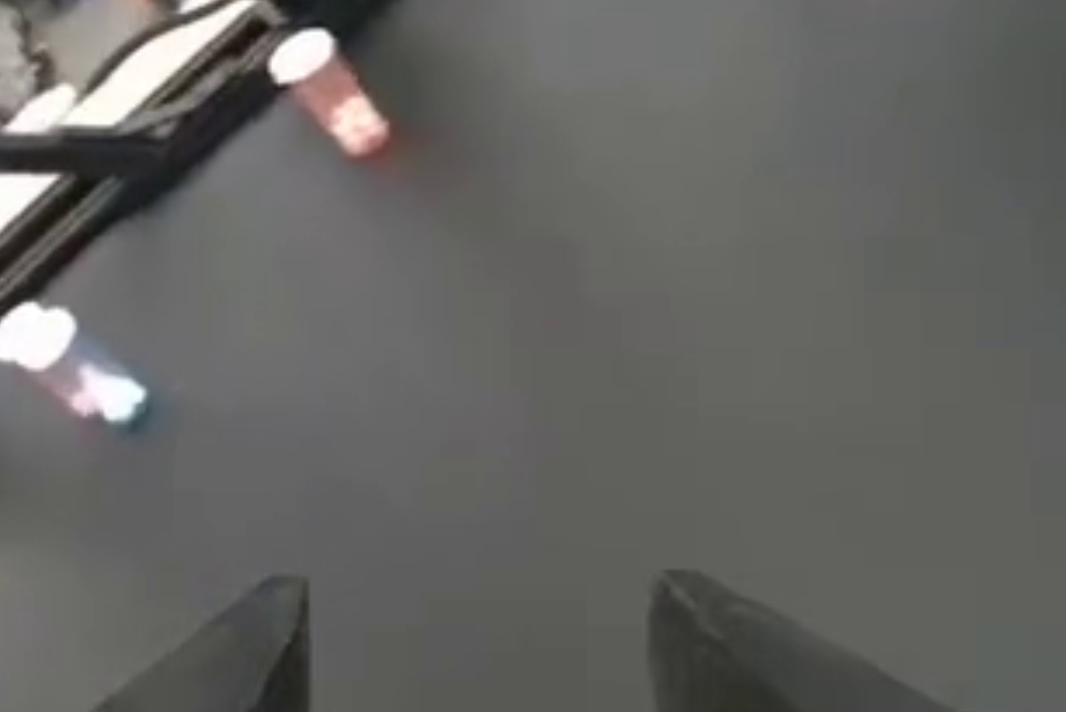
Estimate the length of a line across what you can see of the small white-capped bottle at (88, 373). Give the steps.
Physical size ≈ 7.7 cm
Endpoints: (4, 316), (144, 411)
Apparent size = sqrt((144 - 4)^2 + (411 - 316)^2) = 169 px
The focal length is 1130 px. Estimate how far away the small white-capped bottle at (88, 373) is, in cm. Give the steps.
Distance from the camera = focal length * physical size / apparent size = 1130 * 7.7 / 169 = 51.5 cm
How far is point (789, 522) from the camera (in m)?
0.325
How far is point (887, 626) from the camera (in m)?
0.294
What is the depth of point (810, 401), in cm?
34.4
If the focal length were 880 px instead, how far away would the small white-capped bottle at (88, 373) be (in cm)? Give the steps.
Distance from the camera = focal length * physical size / apparent size = 880 * 7.7 / 169 = 40.1 cm
